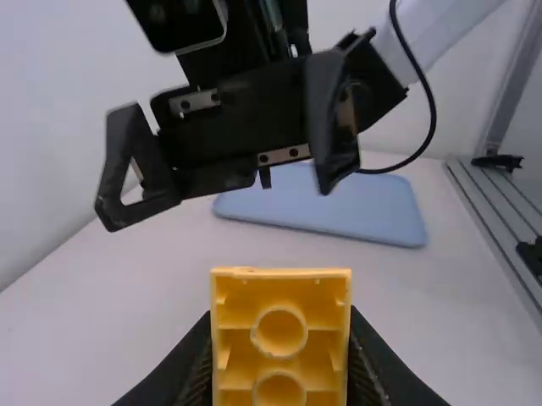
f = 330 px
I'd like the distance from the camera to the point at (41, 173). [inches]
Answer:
18.2 inches.
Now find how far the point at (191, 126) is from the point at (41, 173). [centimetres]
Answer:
38.8 centimetres.
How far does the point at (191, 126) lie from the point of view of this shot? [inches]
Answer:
7.8 inches.
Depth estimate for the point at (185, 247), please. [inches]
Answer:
19.8 inches.
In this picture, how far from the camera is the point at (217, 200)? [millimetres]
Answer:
626 millimetres.
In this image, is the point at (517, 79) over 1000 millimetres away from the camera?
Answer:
No.
